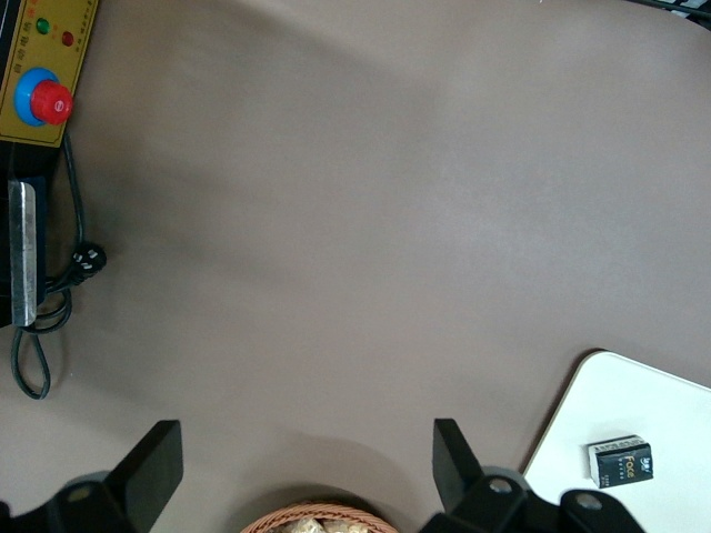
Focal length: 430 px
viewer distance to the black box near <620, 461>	52.0 cm
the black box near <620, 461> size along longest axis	7.6 cm
